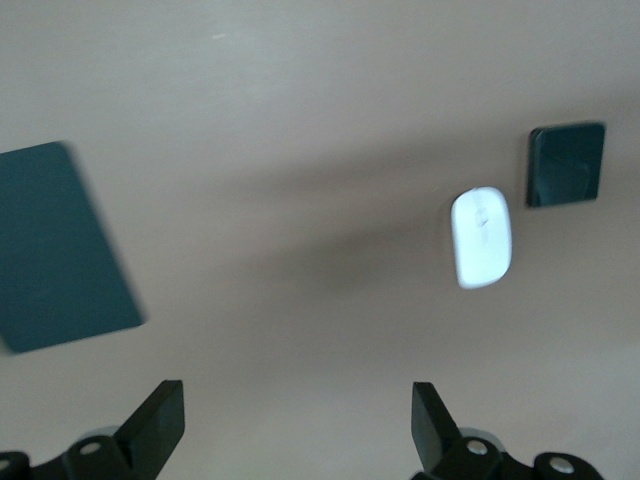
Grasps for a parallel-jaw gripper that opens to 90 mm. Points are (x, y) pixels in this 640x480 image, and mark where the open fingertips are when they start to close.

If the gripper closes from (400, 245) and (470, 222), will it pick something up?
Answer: No

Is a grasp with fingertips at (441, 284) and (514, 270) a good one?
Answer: No

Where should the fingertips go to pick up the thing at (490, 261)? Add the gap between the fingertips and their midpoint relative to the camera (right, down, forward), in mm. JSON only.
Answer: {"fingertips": [[444, 246], [514, 227]], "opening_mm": 81, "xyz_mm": [174, -8, 431]}

